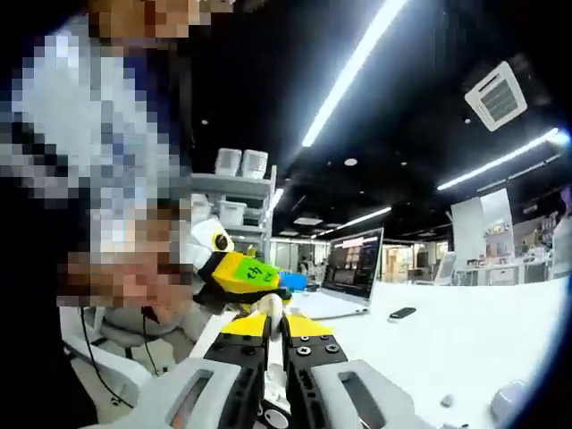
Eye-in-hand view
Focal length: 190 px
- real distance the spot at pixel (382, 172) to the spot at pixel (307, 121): 1.81 m
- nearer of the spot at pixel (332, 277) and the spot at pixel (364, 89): the spot at pixel (332, 277)
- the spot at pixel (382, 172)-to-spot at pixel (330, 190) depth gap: 1.00 m
